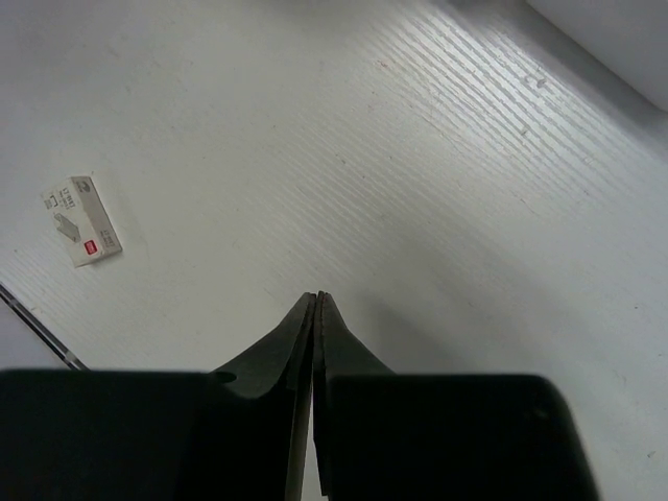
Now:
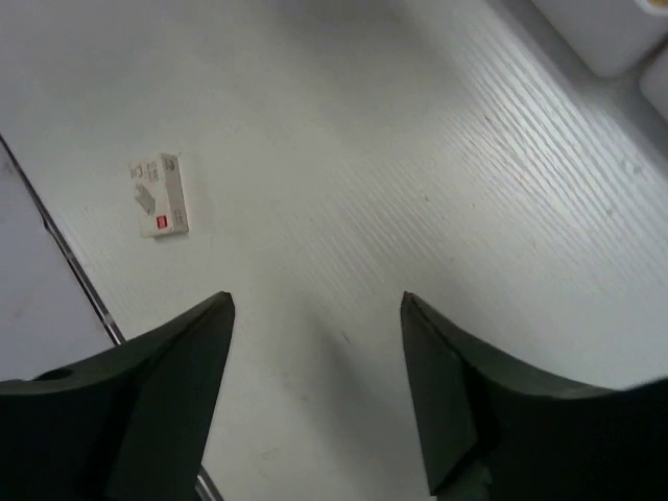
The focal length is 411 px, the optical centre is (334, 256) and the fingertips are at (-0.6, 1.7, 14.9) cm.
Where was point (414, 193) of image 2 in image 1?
[330, 158]
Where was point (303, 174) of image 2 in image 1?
[218, 165]
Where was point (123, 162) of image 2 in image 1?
[37, 194]
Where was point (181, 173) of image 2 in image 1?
[98, 193]
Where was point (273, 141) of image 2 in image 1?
[181, 138]
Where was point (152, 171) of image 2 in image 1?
[67, 198]
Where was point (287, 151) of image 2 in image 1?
[197, 146]
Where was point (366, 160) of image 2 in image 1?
[275, 135]
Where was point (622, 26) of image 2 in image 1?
out of view
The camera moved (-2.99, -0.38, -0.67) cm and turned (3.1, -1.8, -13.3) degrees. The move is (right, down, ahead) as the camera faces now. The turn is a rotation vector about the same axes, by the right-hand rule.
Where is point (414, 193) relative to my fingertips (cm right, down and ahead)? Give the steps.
Match in image 1: (330, 158)
Lens distortion: small
With the camera's turn undone = (330, 158) rotated by (-3.1, 1.8, 13.3) degrees = (363, 184)
Parallax in x = 363 - 414 = -51 px
Pixels from centre = 363 - 334 = 29 px
Depth = (focal length × move right - pixels from centre × move ahead) / parallax = (411 × (-2.99) - 29 × (-0.67)) / (-51) = (-1228.89 - (-19.43)) / (-51) = -1209.46 / (-51) = 23.7 cm
Right of the camera = (x - centre x) × depth / focal length = (414 - 334) × 23.7 / 411 = 4.6 cm
Down from the camera = (y - centre y) × depth / focal length = (193 - 256) × 23.7 / 411 = -3.6 cm
From the fingertips = (right, down, depth) - fingertips = (4.6, -3.6, 23.7) - (-0.6, 1.7, 14.9) = (5.2, -5.3, 8.8) cm
If I closed now, would that point be between the fingertips? no
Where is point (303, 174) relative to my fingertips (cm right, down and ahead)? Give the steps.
Match in image 1: (218, 165)
Lens distortion: small
With the camera's turn undone = (218, 165) rotated by (-3.1, 1.8, 13.3) degrees = (254, 166)
Parallax in x = 254 - 303 = -49 px
Pixels from centre = 254 - 334 = -80 px
Depth = (focal length × move right - pixels from centre × move ahead) / parallax = (411 × (-2.99) - (-80) × (-0.67)) / (-49) = (-1228.89 - 53.6) / (-49) = -1282.49 / (-49) = 26.2 cm
Right of the camera = (x - centre x) × depth / focal length = (303 - 334) × 26.2 / 411 = -2.0 cm
Down from the camera = (y - centre y) × depth / focal length = (174 - 256) × 26.2 / 411 = -5.2 cm
From the fingertips = (right, down, depth) - fingertips = (-2.0, -5.2, 26.2) - (-0.6, 1.7, 14.9) = (-1.4, -6.9, 11.3) cm
If I closed now, would that point be between the fingertips? no
